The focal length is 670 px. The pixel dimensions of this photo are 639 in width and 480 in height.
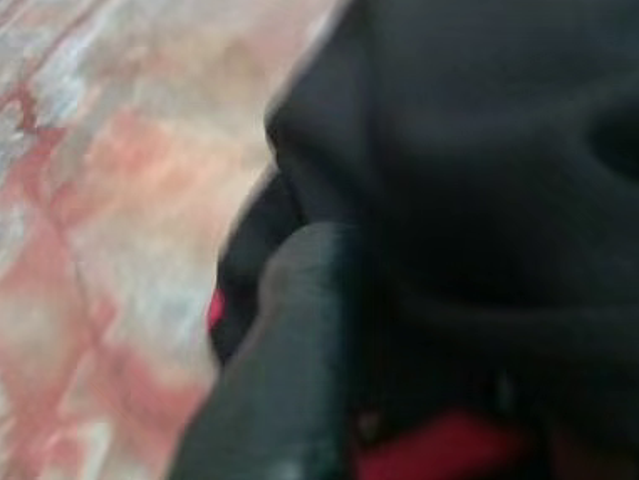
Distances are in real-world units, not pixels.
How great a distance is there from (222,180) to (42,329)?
8.5 cm

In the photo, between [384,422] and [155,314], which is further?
[155,314]

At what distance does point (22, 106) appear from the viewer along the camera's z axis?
17.91 inches

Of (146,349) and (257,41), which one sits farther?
(257,41)

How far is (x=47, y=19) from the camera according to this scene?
574 mm

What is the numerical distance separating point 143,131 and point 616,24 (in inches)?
10.59

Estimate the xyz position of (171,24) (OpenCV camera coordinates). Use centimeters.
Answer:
(-8.4, -12.5, 40.3)

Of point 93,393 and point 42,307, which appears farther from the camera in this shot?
point 42,307

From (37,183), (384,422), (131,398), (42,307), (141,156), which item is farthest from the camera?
(37,183)

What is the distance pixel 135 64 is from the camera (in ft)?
1.290

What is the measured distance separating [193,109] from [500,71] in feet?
0.783

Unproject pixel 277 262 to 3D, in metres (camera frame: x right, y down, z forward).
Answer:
(-0.005, 0.003, 0.089)

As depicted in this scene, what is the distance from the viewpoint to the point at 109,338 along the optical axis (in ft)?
0.770

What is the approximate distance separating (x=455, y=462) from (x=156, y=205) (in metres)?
0.190

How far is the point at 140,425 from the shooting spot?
0.655 ft

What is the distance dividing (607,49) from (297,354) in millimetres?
55

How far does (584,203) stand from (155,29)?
391 millimetres

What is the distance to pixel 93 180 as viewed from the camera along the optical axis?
322mm

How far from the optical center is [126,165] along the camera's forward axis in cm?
31.3

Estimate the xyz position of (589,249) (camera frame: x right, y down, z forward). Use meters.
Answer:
(0.026, 0.001, 0.063)

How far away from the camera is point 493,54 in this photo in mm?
94

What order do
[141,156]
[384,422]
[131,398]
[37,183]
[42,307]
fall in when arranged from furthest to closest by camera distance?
[37,183] > [141,156] > [42,307] > [131,398] > [384,422]

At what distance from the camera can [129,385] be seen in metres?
0.214
